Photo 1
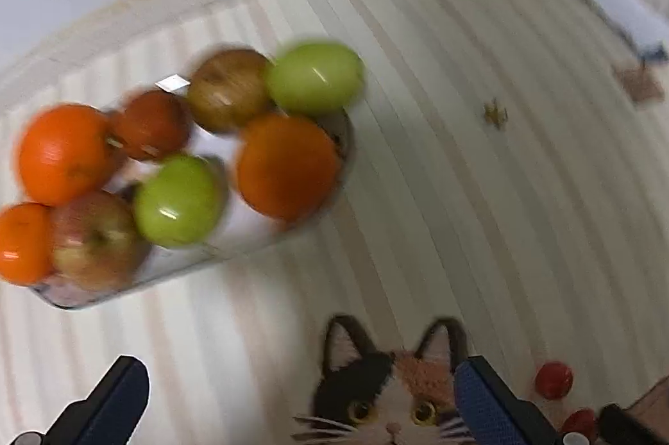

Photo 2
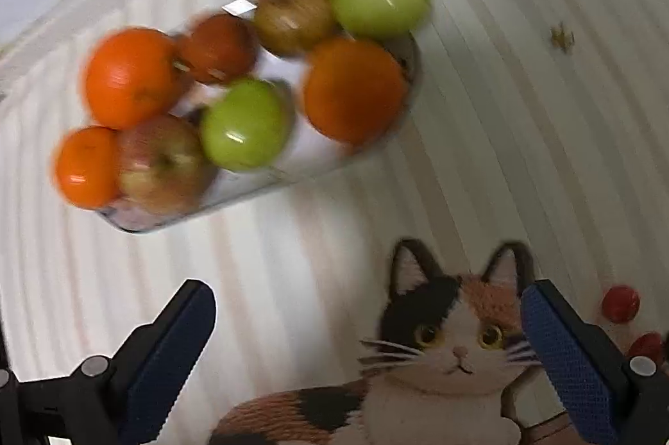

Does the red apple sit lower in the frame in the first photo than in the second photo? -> yes
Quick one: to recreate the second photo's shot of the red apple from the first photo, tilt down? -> yes
